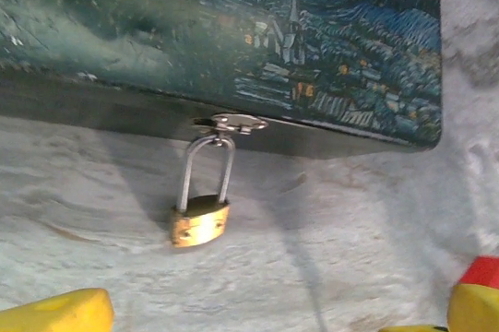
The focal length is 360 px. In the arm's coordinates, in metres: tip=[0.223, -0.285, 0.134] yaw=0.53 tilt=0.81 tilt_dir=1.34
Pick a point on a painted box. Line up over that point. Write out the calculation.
Painted box: pixel (342, 41)
Going straight down, the gripper lands at: (145, 257)
Gap right in the picture ≈ 0.056 m
Gap up in the picture ≈ 0.098 m
Picture right, in the arm's axes = (cos(yaw), sin(yaw)) = (cos(0.53), sin(0.53)) = (0.863, 0.506)
Picture up, in the arm's axes = (-sin(yaw), cos(yaw)) = (-0.506, 0.863)
Move = gap right × picture right + gap up × picture up = 0.056 × (0.863, 0.506) + 0.098 × (-0.506, 0.863) = (-0.001, 0.113) m
Target = tip + move = (0.223, -0.285) + (-0.001, 0.113) = (0.222, -0.172) m
Length of the move = √((-0.001)² + 0.113²) = 0.113 m
Lined up before moving (within 0.02 m)? 0.113 ≥ 0.02, so no
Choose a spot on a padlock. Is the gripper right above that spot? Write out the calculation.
Padlock: pixel (199, 222)
Going straight down, the gripper lands at: (145, 257)
Gap right in the picture ≈ 0.020 m
Gap up in the picture ≈ 0.018 m
Picture right, in the arm's axes = (cos(yaw), sin(yaw)) = (cos(0.53), sin(0.53)) = (0.863, 0.506)
Picture up, in the arm's axes = (-sin(yaw), cos(yaw)) = (-0.506, 0.863)
Move = gap right × picture right + gap up × picture up = 0.020 × (0.863, 0.506) + 0.018 × (-0.506, 0.863) = (0.008, 0.026) m
Target = tip + move = (0.223, -0.285) + (0.008, 0.026) = (0.231, -0.259) m
Length of the move = √(0.008² + 0.026²) = 0.027 m
Lined up (within 0.02 m)? 0.027 ≥ 0.02, so no
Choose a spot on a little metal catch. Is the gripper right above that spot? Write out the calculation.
Little metal catch: pixel (231, 122)
Going straight down, the gripper lands at: (145, 257)
Gap right in the picture ≈ 0.010 m
Gap up in the picture ≈ 0.058 m
Picture right, in the arm's axes = (cos(yaw), sin(yaw)) = (cos(0.53), sin(0.53)) = (0.863, 0.506)
Picture up, in the arm's axes = (-sin(yaw), cos(yaw)) = (-0.506, 0.863)
Move = gap right × picture right + gap up × picture up = 0.010 × (0.863, 0.506) + 0.058 × (-0.506, 0.863) = (-0.021, 0.055) m
Target = tip + move = (0.223, -0.285) + (-0.021, 0.055) = (0.202, -0.230) m
Length of the move = √((-0.021)² + 0.055²) = 0.059 m
Lined up (within 0.02 m)? 0.059 ≥ 0.02, so no
